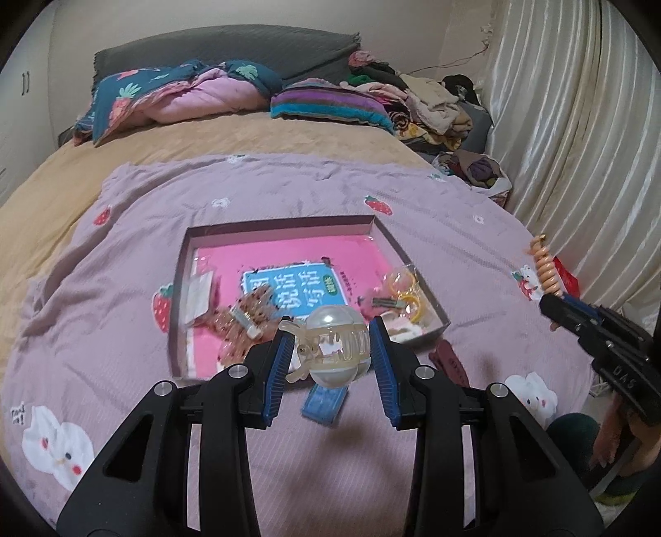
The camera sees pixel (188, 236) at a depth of 33 cm.
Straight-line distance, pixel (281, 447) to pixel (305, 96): 125 cm.
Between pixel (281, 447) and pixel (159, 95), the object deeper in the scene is pixel (159, 95).
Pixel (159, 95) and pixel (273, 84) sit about 57 cm from each other.
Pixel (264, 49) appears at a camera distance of 135 cm.
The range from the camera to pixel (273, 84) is 104 cm.
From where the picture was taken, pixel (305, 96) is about 100 cm away.
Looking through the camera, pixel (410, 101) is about 146 cm away.
